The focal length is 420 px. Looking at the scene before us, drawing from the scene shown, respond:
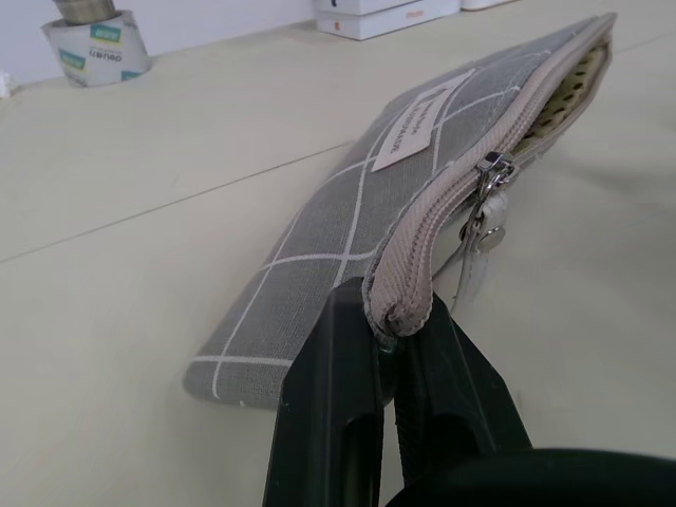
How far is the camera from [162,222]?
9.43 inches

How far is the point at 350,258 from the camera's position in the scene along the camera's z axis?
127 millimetres

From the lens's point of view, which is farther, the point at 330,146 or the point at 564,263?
the point at 330,146

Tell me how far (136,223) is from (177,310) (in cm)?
8.7

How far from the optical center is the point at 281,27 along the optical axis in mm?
590

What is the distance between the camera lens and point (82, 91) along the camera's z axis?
17.96 inches

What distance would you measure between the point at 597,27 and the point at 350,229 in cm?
11.8

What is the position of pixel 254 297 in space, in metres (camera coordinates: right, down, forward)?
(-0.030, 0.015, 0.152)

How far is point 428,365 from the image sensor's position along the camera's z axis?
65mm

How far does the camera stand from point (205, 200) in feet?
0.831

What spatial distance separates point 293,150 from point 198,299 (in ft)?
0.472

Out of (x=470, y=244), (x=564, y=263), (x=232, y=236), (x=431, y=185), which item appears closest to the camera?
(x=431, y=185)

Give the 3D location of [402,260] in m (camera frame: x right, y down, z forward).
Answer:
(0.012, 0.001, 0.075)

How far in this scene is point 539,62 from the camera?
0.434 feet

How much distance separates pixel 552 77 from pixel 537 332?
0.287 feet

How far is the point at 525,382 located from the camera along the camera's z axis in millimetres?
138

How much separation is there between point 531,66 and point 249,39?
20.46 inches

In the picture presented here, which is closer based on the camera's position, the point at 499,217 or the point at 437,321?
the point at 437,321

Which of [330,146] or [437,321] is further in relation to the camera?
[330,146]

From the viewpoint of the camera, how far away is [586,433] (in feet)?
0.405

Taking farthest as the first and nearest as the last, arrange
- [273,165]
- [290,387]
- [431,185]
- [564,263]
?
[273,165], [564,263], [431,185], [290,387]

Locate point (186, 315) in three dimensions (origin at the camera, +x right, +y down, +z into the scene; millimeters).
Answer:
(-64, 26, 178)

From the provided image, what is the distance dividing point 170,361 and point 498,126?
0.449ft
